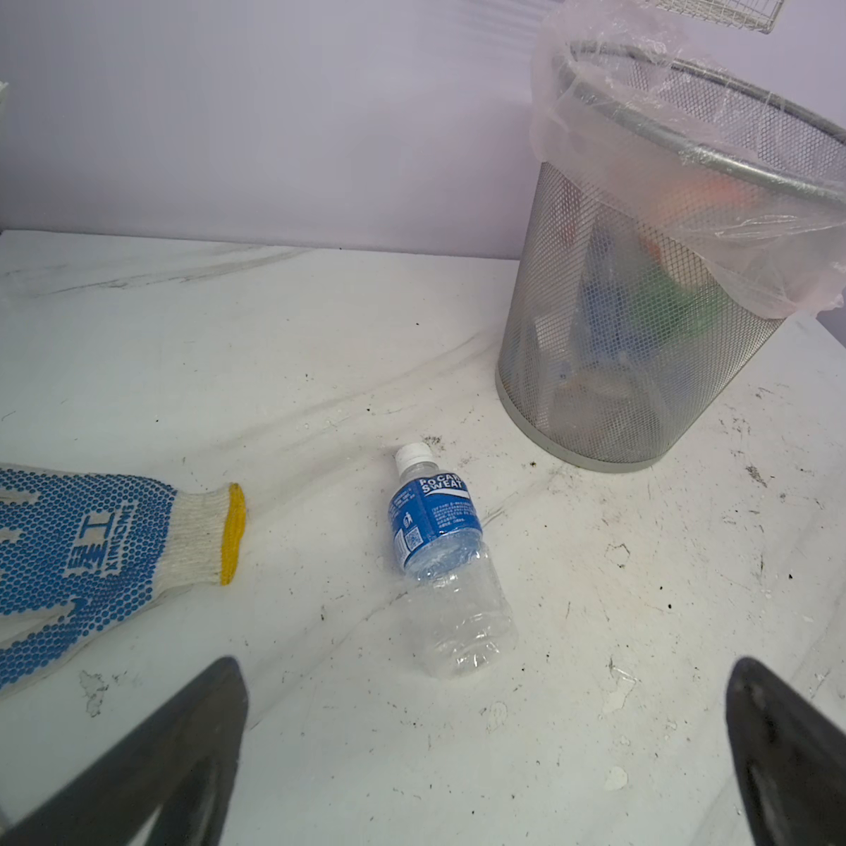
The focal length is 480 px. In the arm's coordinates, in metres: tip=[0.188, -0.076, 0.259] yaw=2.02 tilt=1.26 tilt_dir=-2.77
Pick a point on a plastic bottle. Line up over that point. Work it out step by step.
Plastic bottle: at (420, 503)
Going straight down, the gripper lands at: (388, 843)
Gap right in the image ≈ -0.006 m (as if seen from straight overhead; perspective puts the point's pixel right of the landing spot)
Gap up in the image ≈ 0.168 m
Image right, in the arm's axes = (cos(yaw), sin(yaw)) = (cos(2.02), sin(2.02)) = (-0.434, 0.901)
Image up, in the arm's axes = (-sin(yaw), cos(yaw)) = (-0.901, -0.434)
Move = gap right * image right + gap up * image up = -0.006 * (-0.434, 0.901) + 0.168 * (-0.901, -0.434) = (-0.149, -0.078) m
Target = tip + move = (0.188, -0.076) + (-0.149, -0.078) = (0.039, -0.154) m
Length of the move = sqrt((-0.149)^2 + (-0.078)^2) = 0.168 m
Lined up already (within 0.02 m)? 0.168 >= 0.02, so no
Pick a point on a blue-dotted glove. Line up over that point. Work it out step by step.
Blue-dotted glove: at (68, 548)
Going straight down, the gripper lands at: (388, 843)
Gap right in the image ≈ -0.234 m
Gap up in the image ≈ 0.141 m
Image right, in the arm's axes = (cos(yaw), sin(yaw)) = (cos(2.02), sin(2.02)) = (-0.434, 0.901)
Image up, in the arm's axes = (-sin(yaw), cos(yaw)) = (-0.901, -0.434)
Move = gap right * image right + gap up * image up = -0.234 * (-0.434, 0.901) + 0.141 * (-0.901, -0.434) = (-0.025, -0.272) m
Target = tip + move = (0.188, -0.076) + (-0.025, -0.272) = (0.163, -0.348) m
Length of the move = sqrt((-0.025)^2 + (-0.272)^2) = 0.273 m
Lined up already (within 0.02 m)? 0.273 >= 0.02, so no
